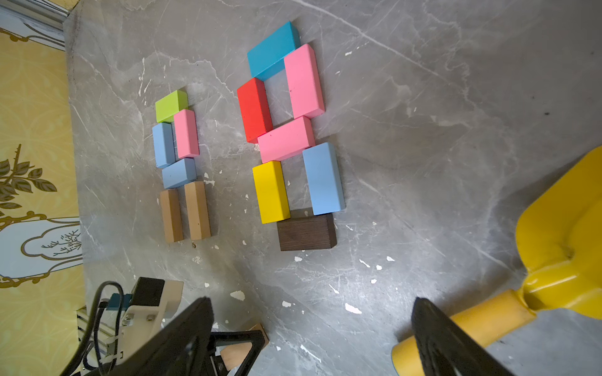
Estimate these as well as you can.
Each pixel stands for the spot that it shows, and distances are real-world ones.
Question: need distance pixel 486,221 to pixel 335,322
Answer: Close to 155 mm.

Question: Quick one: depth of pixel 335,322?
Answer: Roughly 212 mm.

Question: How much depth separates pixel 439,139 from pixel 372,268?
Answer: My estimate is 28 mm.

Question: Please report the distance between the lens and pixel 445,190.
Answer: Its depth is about 165 mm.

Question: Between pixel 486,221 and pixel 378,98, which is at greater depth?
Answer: I think pixel 378,98.

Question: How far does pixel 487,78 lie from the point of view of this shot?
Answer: That's 150 mm.

